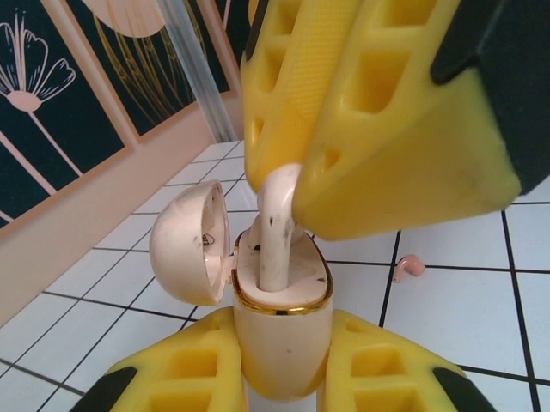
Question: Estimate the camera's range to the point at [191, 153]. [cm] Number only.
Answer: 81.1

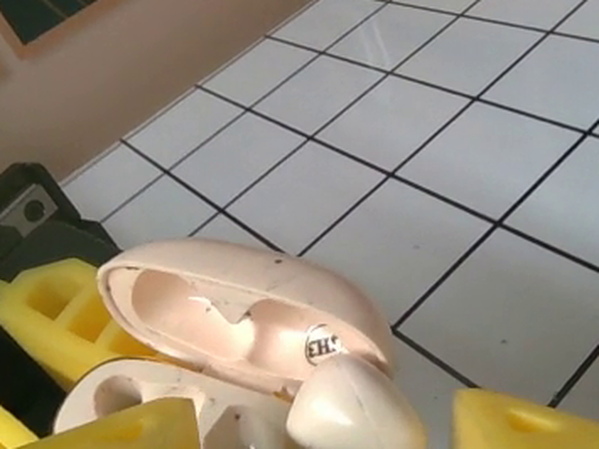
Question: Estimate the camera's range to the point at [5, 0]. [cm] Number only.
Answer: 64.9

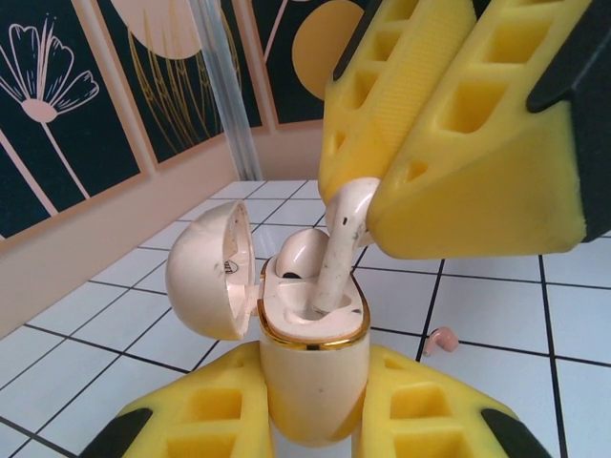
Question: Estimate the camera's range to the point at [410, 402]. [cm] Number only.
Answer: 6.9

